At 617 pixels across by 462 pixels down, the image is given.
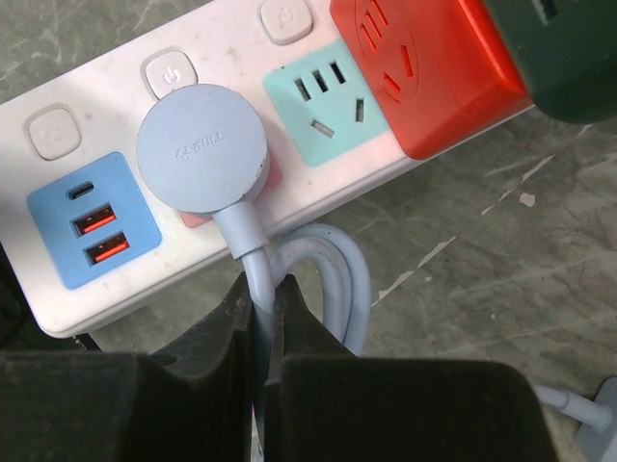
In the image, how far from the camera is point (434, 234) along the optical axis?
0.219 meters

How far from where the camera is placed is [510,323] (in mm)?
216

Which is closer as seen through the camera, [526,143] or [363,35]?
[363,35]

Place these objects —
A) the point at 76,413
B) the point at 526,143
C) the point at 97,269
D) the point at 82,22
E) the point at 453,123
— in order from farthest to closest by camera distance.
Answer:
the point at 82,22
the point at 526,143
the point at 97,269
the point at 453,123
the point at 76,413

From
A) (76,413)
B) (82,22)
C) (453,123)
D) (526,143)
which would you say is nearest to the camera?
(76,413)

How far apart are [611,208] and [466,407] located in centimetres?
21.3

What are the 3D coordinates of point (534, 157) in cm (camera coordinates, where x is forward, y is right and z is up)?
(20.4, 10.7, 3.5)

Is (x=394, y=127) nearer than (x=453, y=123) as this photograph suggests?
No

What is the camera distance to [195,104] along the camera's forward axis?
0.368 feet

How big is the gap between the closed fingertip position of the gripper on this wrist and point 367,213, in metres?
0.093

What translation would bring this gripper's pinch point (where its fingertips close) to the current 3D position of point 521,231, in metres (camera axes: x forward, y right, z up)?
(0.061, 0.118, 0.018)

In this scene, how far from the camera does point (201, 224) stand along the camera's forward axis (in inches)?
5.00

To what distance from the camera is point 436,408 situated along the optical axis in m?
0.031

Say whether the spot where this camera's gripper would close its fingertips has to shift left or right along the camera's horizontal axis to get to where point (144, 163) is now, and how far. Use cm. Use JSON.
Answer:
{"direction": "left", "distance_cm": 3.0}

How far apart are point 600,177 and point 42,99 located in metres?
0.231

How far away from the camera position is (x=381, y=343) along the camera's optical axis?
232mm

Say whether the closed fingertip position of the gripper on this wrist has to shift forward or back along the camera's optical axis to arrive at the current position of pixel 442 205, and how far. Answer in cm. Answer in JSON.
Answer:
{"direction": "forward", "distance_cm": 6.7}

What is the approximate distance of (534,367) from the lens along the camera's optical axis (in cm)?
21.6

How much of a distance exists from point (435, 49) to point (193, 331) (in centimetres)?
8.2

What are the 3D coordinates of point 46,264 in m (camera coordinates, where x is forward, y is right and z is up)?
(0.124, -0.081, -0.010)

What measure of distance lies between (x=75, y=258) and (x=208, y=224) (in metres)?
0.042

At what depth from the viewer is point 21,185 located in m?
0.125

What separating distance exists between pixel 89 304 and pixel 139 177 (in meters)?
0.042

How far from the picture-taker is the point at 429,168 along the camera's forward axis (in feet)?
0.707

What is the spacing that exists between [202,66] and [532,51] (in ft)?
0.315

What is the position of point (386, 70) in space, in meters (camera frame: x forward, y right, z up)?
(0.118, 0.021, 0.045)
